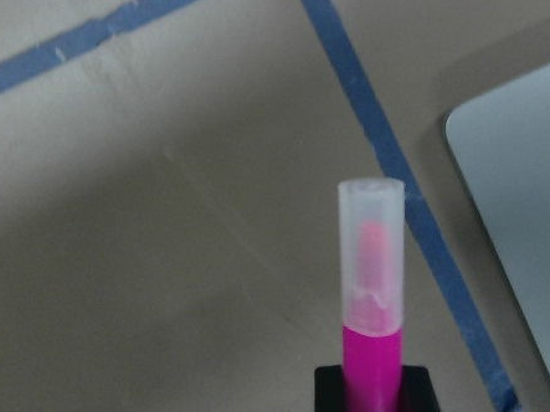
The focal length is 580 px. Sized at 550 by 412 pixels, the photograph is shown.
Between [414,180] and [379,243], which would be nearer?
[379,243]

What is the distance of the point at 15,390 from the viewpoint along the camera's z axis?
237 mm

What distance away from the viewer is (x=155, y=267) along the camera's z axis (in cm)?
22.5

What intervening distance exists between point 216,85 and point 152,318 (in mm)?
93

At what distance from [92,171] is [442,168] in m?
0.13

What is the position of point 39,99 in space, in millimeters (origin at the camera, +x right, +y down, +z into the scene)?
(-85, -39, 217)

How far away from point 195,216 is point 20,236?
0.217ft

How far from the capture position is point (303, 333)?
0.23 metres

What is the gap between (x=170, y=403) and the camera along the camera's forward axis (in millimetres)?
234

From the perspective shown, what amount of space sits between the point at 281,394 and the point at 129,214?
9.2 cm

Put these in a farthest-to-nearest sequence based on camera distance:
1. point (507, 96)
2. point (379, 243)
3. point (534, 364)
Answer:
point (534, 364), point (507, 96), point (379, 243)

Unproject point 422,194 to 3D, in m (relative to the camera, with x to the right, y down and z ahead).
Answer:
(0.056, -0.004, 0.215)

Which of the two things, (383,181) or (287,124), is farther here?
(287,124)

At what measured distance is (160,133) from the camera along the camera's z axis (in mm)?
217

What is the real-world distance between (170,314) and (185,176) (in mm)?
54

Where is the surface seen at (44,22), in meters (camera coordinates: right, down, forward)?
(-0.082, -0.065, 0.212)

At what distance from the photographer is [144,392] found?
0.23 metres

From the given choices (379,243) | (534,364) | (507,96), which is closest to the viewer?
(379,243)

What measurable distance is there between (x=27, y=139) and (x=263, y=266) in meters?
0.10

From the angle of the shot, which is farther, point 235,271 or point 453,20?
point 235,271

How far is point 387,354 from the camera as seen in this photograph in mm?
140

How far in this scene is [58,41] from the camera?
213 millimetres

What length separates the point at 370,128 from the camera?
21.2 centimetres
